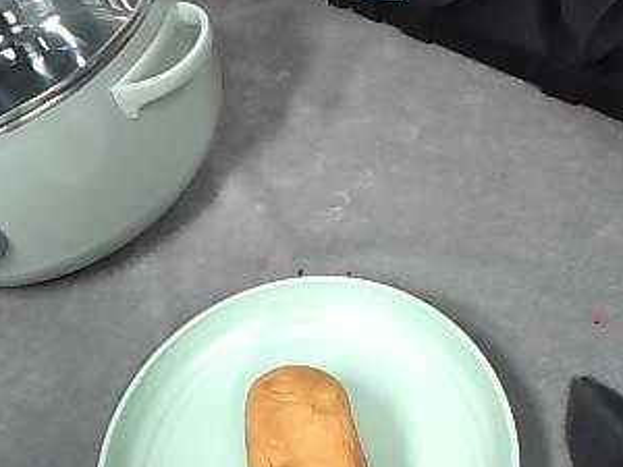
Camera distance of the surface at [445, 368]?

Around 47.3 centimeters

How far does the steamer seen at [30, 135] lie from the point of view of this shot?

Around 46.6 centimeters

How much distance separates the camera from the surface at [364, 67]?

Around 63.1 centimeters

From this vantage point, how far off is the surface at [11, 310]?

Around 56.7 centimeters

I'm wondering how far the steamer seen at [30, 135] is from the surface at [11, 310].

Around 14.6 centimeters

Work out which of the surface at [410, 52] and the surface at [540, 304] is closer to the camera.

The surface at [540, 304]

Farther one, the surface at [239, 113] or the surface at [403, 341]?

The surface at [239, 113]

